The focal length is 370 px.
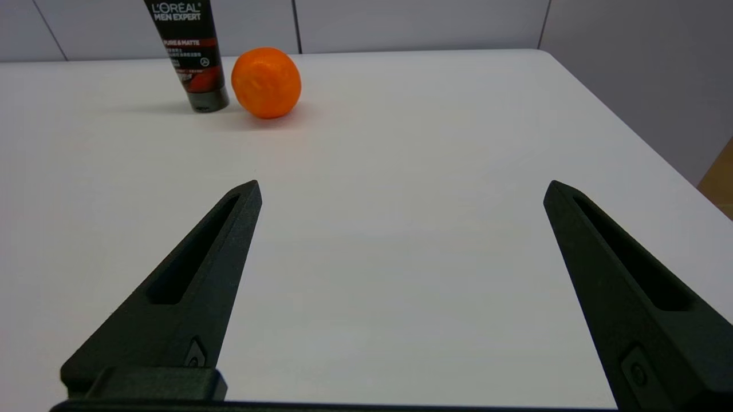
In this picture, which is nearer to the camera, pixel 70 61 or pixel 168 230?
pixel 168 230

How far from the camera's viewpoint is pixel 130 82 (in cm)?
54.6

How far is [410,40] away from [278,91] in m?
0.306

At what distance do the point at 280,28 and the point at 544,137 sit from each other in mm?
437

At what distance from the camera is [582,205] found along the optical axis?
10.9 cm

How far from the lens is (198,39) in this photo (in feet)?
1.315

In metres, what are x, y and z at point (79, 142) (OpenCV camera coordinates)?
(-0.319, -0.071, 0.405)

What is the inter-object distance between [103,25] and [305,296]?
0.623m

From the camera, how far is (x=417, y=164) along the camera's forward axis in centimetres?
35.3

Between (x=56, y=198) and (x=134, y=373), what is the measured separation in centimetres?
35.7

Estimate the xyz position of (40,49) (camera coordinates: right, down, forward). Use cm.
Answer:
(-54.3, -26.2, 61.1)

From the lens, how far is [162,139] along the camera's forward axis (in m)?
0.405

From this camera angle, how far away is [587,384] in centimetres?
18.8

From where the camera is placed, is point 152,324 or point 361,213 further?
point 361,213

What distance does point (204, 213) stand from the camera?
30.4 cm

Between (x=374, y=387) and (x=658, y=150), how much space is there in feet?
2.818

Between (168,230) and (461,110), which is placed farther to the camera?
(461,110)

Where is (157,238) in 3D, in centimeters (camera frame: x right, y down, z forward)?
(-16.2, 2.4, 28.3)

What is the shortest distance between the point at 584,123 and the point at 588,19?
0.301m

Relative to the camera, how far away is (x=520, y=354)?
0.202 metres

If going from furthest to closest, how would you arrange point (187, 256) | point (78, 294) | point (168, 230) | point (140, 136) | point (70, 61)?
point (70, 61), point (140, 136), point (168, 230), point (78, 294), point (187, 256)

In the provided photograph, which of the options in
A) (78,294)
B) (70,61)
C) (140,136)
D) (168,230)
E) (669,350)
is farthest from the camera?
(70,61)

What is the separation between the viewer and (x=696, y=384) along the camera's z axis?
0.211 ft
